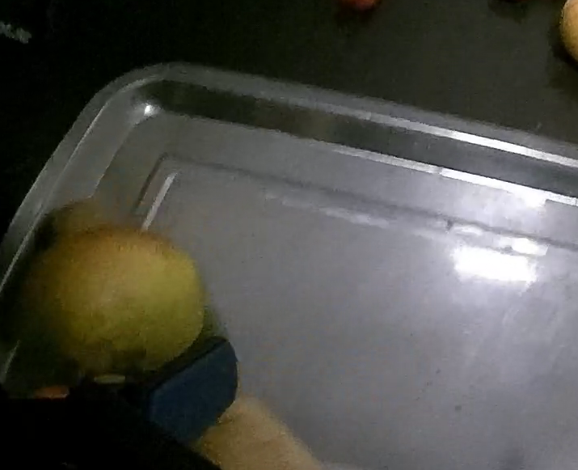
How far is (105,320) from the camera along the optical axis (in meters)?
0.174

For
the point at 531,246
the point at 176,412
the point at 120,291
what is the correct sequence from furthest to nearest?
the point at 531,246, the point at 120,291, the point at 176,412

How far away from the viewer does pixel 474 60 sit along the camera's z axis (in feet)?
0.935

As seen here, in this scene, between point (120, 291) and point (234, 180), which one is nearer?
point (120, 291)

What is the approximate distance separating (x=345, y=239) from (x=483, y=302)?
6.0 centimetres

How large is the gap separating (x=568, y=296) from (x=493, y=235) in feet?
0.130

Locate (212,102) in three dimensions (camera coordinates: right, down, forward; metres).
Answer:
(-0.036, -0.059, 0.269)

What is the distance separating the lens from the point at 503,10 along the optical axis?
302mm

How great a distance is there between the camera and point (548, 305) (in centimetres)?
21.5

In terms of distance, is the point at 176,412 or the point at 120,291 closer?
the point at 176,412

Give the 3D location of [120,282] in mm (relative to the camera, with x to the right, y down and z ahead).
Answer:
(-52, 15, 178)

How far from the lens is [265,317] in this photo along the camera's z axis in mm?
225

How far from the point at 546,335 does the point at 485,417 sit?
4.1cm

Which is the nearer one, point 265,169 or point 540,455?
point 540,455

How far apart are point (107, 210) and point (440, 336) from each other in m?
0.146

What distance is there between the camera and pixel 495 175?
0.242m

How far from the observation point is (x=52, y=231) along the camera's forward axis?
23.2cm

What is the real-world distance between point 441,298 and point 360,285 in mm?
32

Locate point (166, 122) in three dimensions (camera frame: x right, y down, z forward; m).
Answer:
(-0.058, -0.051, 0.275)

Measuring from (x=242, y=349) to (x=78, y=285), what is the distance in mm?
69

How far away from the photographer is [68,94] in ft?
0.979

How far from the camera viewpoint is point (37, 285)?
183mm

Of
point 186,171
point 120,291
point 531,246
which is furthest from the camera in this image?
point 186,171
